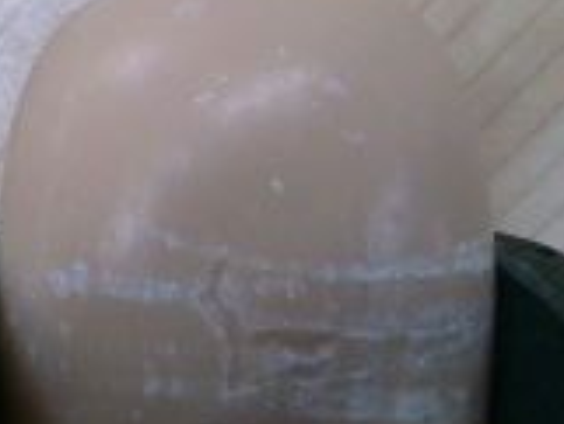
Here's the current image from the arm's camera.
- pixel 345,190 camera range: 7.1 centimetres
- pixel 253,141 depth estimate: 7.0 centimetres
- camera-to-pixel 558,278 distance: 8.4 centimetres
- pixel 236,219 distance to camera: 6.9 centimetres
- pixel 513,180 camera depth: 10.8 centimetres
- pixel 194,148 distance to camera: 6.9 centimetres
